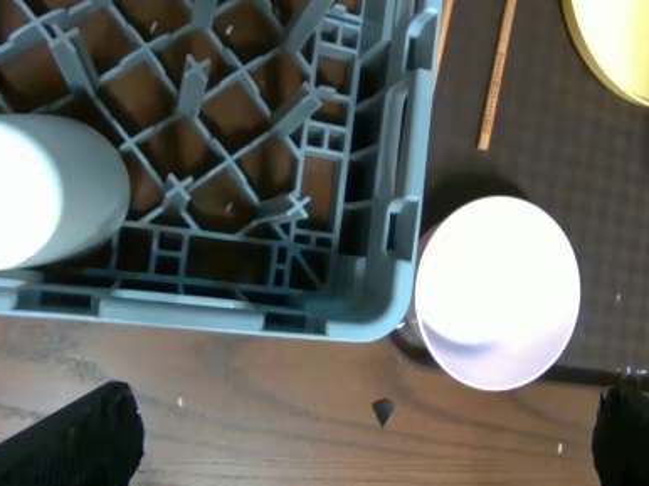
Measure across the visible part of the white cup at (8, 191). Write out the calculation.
True size ≈ 5.7 cm
Opposite edges: (4, 114), (13, 267)
Size in the image = sqrt((13 - 4)^2 + (267 - 114)^2) = 153 px
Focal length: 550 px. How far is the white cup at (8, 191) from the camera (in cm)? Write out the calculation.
Distance = focal length * true size / size in the image = 550 * 5.7 / 153 = 20.5 cm
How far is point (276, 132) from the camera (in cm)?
32.4
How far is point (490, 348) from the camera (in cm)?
37.2
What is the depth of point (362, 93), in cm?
34.2
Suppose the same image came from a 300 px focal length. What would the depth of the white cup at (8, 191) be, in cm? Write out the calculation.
Distance = focal length * true size / size in the image = 300 * 5.7 / 153 = 11.2 cm
